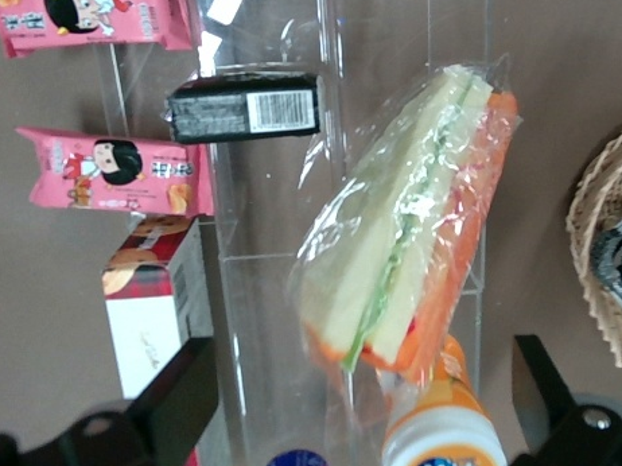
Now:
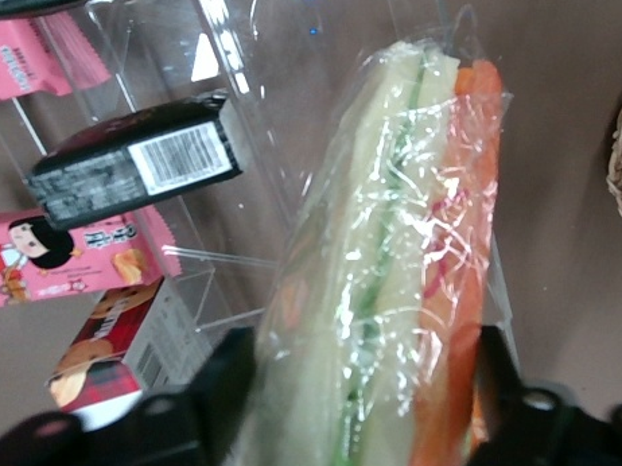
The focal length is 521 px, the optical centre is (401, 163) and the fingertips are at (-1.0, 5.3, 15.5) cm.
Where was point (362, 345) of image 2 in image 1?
[405, 229]
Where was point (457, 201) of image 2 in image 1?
[476, 168]
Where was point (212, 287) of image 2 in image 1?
[234, 234]
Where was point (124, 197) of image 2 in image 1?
[232, 129]
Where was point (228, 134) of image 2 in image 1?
[319, 101]
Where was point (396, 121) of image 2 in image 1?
[449, 109]
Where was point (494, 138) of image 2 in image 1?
[506, 141]
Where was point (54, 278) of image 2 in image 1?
[116, 193]
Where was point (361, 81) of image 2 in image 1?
[425, 84]
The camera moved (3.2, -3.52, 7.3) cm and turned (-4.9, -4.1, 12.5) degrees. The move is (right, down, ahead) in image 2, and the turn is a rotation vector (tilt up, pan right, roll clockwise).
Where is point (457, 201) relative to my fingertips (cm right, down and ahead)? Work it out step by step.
Same point in image 1: (476, 168)
Lens distortion: small
Corrected for the turn = (476, 168) rotated by (4.9, 4.1, -12.5) degrees = (509, 103)
Shift in y = 103 − 201 = -98 px
Pixels from centre = 103 − 163 = -60 px
Depth = (focal length × move down − pixels from centre × move ahead) ÷ shift = (521 × (-3.52) − (-60) × 7.3) ÷ (-98) = (-1833.92 − (-438)) ÷ (-98) = -1395.92 ÷ (-98) = 14.2 cm
Right of the camera = (x − centre x) × depth ÷ focal length = (457 − 401) × 14.2 ÷ 521 = 1.5 cm
Down from the camera = (y − centre y) × depth ÷ focal length = (201 − 163) × 14.2 ÷ 521 = 1.0 cm
Offset = (right, down, depth) − fingertips = (1.5, 1.0, 14.2) − (-1.0, 5.3, 15.5) = (2.5, -4.3, -1.3) cm
Between the fingers? no
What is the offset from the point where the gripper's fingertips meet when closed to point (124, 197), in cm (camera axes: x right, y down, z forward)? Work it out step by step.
Same point in image 1: (232, 129)
Lens distortion: small
Corrected for the turn = (232, 129) rotated by (4.9, 4.1, -12.5) degrees = (263, 118)
Shift in x = 263 − 124 = 139 px
Pixels from centre = 263 − 401 = -138 px
Depth = (focal length × move right − pixels from centre × move ahead) ÷ shift = (521 × 3.2 − (-138) × 7.3) ÷ 139 = (1667.2 − (-1007.4)) ÷ 139 = 2674.6 ÷ 139 = 19.2 cm
Right of the camera = (x − centre x) × depth ÷ focal length = (124 − 401) × 19.2 ÷ 521 = -10.2 cm
Down from the camera = (y − centre y) × depth ÷ focal length = (197 − 163) × 19.2 ÷ 521 = 1.3 cm
Offset = (right, down, depth) − fingertips = (-10.2, 1.3, 19.2) − (-1.0, 5.3, 15.5) = (-9.2, -4.0, 3.7) cm
Between the fingers? no
